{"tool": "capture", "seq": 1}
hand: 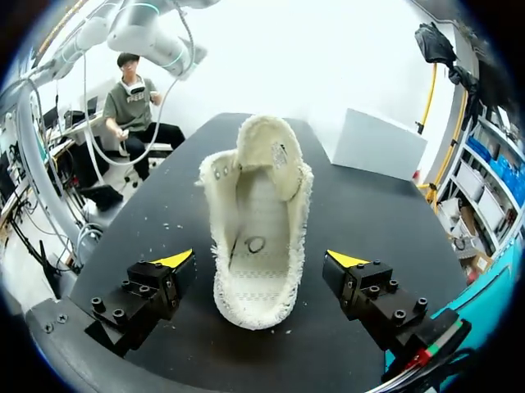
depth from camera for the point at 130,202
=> 23.1 centimeters
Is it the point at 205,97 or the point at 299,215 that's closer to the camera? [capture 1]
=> the point at 299,215
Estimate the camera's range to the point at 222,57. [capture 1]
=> 111.3 centimeters
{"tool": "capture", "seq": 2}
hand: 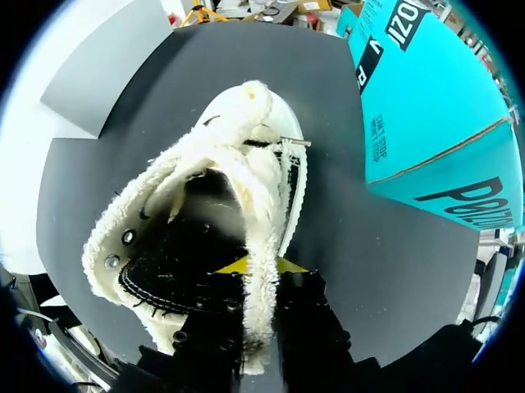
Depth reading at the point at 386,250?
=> 14.0 centimeters
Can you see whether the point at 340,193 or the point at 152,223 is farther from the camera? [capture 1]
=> the point at 340,193
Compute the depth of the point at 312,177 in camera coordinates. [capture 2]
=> 15.3 centimeters
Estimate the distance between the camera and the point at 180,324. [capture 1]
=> 11.3 centimeters
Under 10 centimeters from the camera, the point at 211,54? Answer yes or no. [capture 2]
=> no
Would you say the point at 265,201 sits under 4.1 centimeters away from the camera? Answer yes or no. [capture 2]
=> no
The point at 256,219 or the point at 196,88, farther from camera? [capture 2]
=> the point at 196,88
